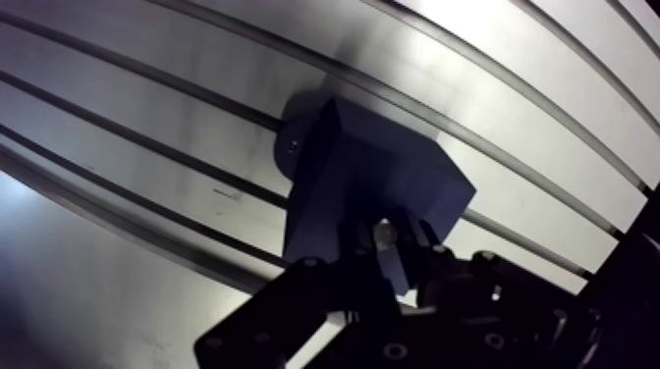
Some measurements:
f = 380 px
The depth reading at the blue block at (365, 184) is 17.6 centimeters.
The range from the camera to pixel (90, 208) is 27.4 centimeters.
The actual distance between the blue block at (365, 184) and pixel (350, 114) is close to 4.5 centimeters.
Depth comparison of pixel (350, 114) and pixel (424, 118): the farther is pixel (424, 118).
